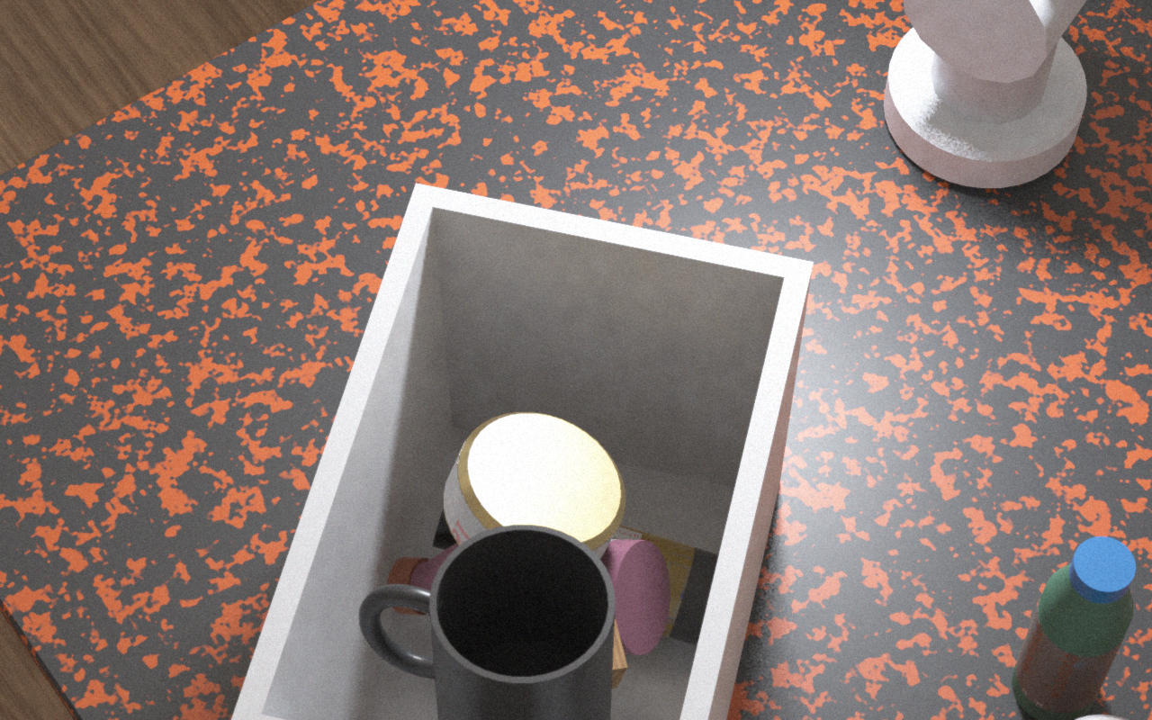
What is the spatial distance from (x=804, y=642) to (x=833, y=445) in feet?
0.41

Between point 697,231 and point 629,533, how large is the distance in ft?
0.80

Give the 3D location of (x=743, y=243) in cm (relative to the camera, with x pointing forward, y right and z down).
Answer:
(141.5, 10.1, -7.0)

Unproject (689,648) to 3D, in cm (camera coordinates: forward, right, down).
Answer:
(127.2, 6.1, 15.6)

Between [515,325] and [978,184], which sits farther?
[978,184]

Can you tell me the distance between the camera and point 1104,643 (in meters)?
1.17

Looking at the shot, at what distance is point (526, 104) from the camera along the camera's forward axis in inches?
57.89

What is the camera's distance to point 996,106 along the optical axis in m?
1.40

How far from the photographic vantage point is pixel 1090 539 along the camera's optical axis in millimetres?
1149

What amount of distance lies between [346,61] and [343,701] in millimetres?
468

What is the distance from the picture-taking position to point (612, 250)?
3.788ft

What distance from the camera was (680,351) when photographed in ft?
3.99

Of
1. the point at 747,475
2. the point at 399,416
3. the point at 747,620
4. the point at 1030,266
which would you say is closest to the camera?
the point at 747,475

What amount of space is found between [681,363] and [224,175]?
0.36 metres

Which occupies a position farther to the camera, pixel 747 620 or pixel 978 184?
pixel 978 184

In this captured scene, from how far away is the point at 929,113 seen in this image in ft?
4.67

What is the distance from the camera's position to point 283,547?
130.8 cm
